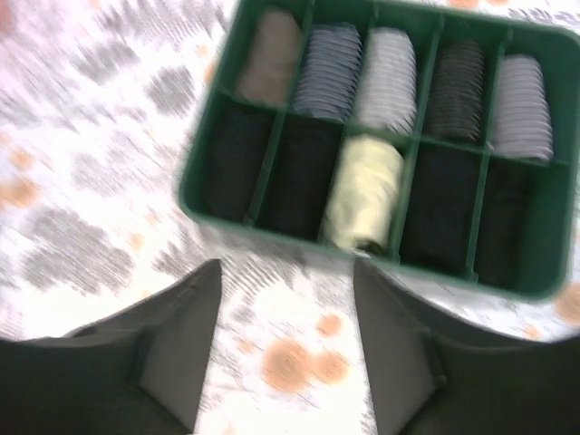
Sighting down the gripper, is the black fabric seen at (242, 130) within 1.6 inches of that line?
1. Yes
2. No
2.
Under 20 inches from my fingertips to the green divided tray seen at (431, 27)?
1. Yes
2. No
1.
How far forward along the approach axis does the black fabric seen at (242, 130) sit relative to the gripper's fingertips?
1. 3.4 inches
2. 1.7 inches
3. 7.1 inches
3.
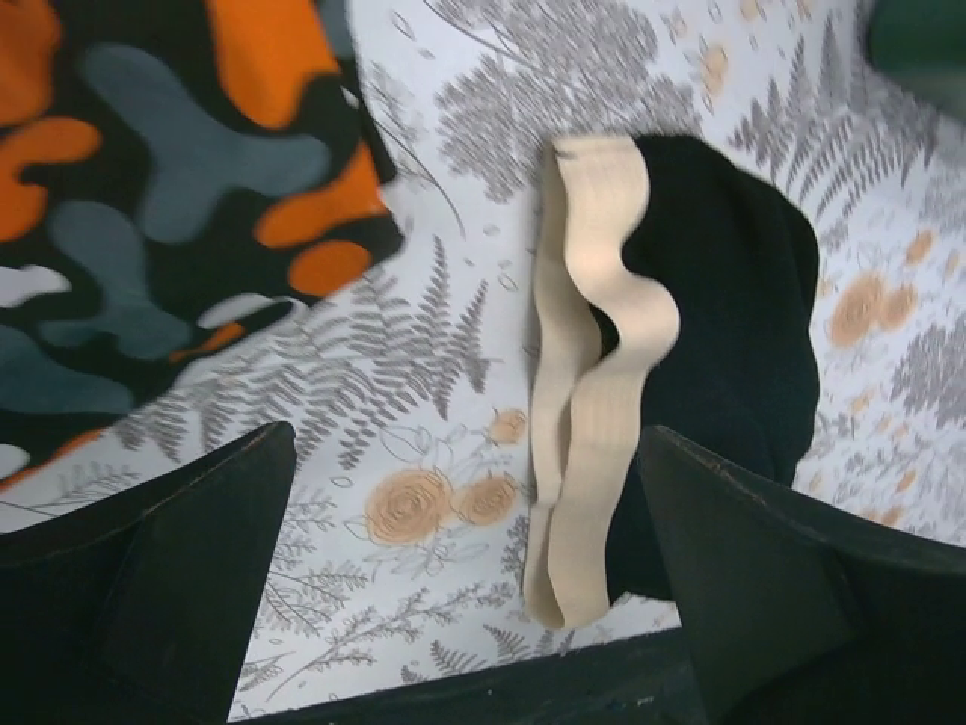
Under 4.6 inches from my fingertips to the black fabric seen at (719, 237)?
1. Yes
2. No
2.
